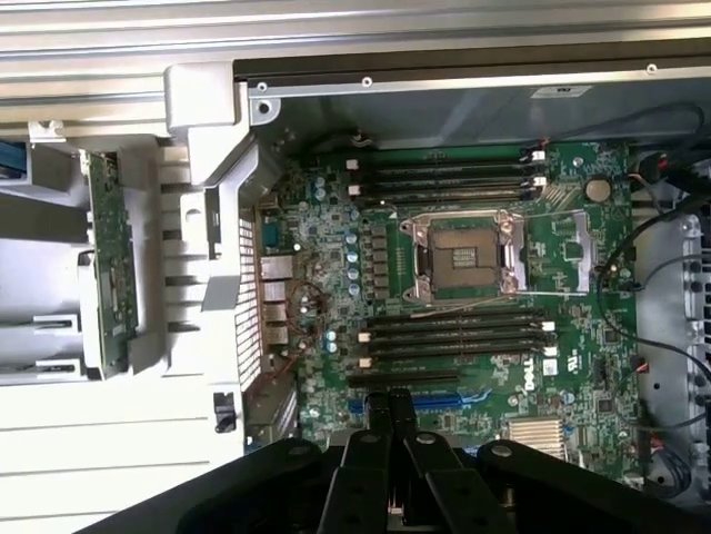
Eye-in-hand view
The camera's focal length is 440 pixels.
Let me know the depth of the motherboard at (323, 268).
(A) 26.9 in (B) 14.1 in
B

Let me know the depth of the empty processor socket at (466, 254).
(A) 23.8 in (B) 8.3 in (C) 40.4 in (D) 14.1 in
D

Let me know the depth of the spot at pixel (672, 393).
(A) 14.6 in (B) 8.5 in (C) 42.8 in (D) 25.0 in
A

Let me know the depth of the spot at pixel (377, 505).
(A) 1.6 in (B) 3.0 in
B

